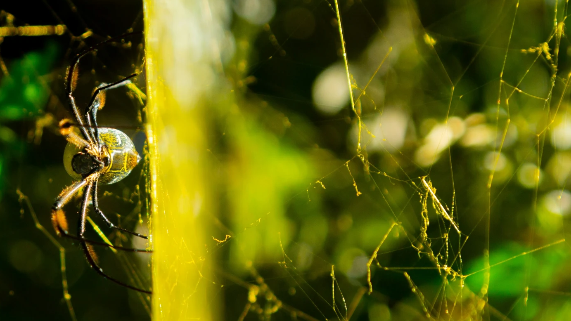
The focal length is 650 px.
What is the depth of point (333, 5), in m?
0.208
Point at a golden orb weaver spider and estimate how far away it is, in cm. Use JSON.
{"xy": [93, 169], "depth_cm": 20.3}
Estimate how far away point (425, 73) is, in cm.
20.2
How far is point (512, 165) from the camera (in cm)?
19.7
